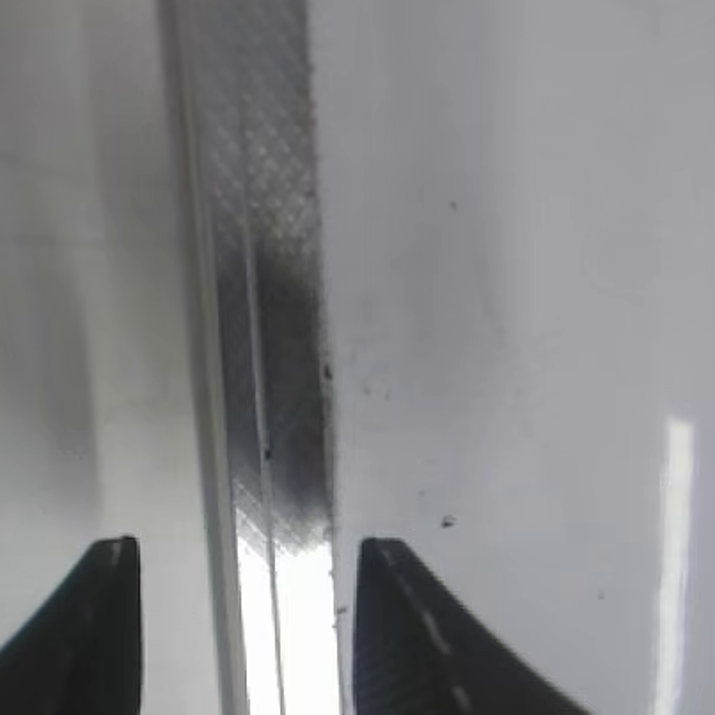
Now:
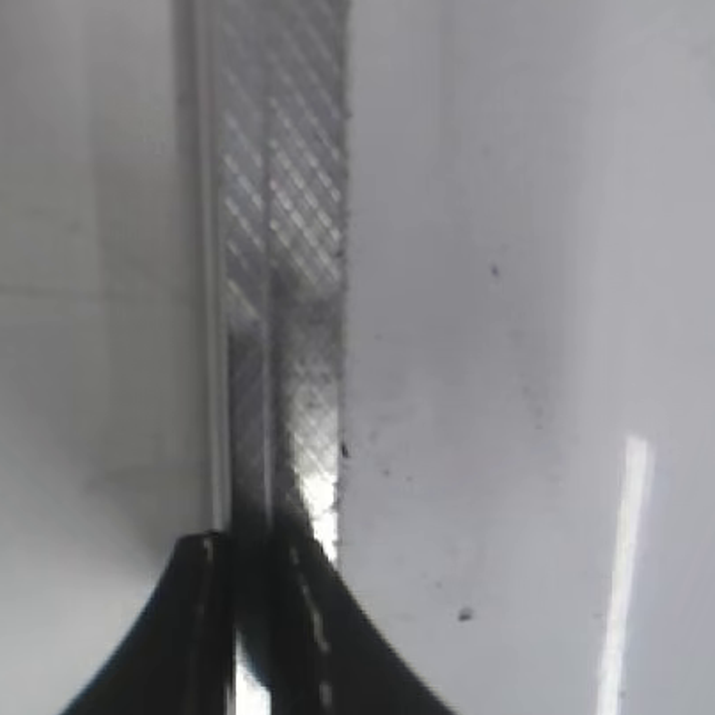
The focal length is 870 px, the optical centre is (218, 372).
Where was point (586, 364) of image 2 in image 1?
[541, 285]
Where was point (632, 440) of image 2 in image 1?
[590, 354]
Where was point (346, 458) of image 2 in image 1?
[329, 379]
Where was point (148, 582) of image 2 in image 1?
[159, 501]
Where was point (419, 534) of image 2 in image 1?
[401, 449]
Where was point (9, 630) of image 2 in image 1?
[39, 549]
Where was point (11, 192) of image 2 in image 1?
[19, 154]
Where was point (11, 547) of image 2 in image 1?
[36, 472]
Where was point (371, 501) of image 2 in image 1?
[355, 419]
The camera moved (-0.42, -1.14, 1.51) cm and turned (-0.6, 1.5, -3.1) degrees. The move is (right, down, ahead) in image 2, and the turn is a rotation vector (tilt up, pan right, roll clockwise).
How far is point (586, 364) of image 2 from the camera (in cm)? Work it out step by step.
In image 1: (541, 285)
Lens distortion: small
Corrected for the turn = (541, 285) rotated by (0.6, -1.5, 3.1) degrees = (520, 293)
Disparity in y = 293 - 364 = -71 px
Pixels from centre = 293 - 372 = -79 px
Depth = (focal length * move down - pixels from centre * move ahead) / disparity = (870 * (-1.14) - (-79) * 1.51) / (-71) = (-991.8 - (-119.29)) / (-71) = -872.51 / (-71) = 12.3 cm
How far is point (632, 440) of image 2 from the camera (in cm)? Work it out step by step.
In image 1: (590, 354)
Lens distortion: small
Corrected for the turn = (590, 354) rotated by (0.6, -1.5, 3.1) degrees = (564, 364)
Disparity in y = 364 - 440 = -76 px
Pixels from centre = 364 - 372 = -8 px
Depth = (focal length * move down - pixels from centre * move ahead) / disparity = (870 * (-1.14) - (-8) * 1.51) / (-76) = (-991.8 - (-12.08)) / (-76) = -979.72 / (-76) = 12.9 cm
